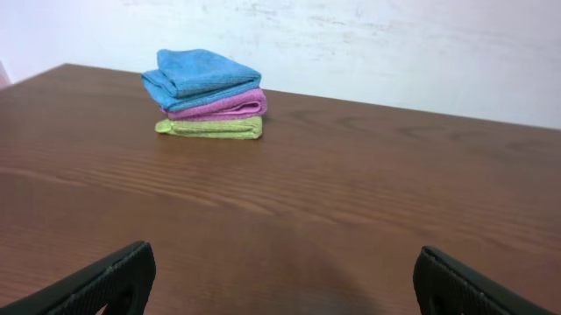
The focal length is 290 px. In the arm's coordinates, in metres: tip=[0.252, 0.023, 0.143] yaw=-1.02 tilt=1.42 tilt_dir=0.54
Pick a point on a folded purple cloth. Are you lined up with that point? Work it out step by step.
Folded purple cloth: at (223, 105)
Spot straight below the gripper: below the picture
Error right in the picture ~ -0.078 m
Error up in the picture ~ 0.334 m
Picture right, in the arm's axes = (cos(yaw), sin(yaw)) = (cos(-1.02), sin(-1.02)) = (0.523, -0.852)
Picture up, in the arm's axes = (-sin(yaw), cos(yaw)) = (0.852, 0.523)
Move = error right * picture right + error up * picture up = -0.078 * (0.523, -0.852) + 0.334 * (0.852, 0.523) = (0.244, 0.241) m
New position = tip + move = (0.252, 0.023) + (0.244, 0.241) = (0.496, 0.264) m
Distance to move = sqrt(0.244**2 + 0.241**2) = 0.343 m
Lined up (within 0.02 m)? 0.343 >= 0.02, so no
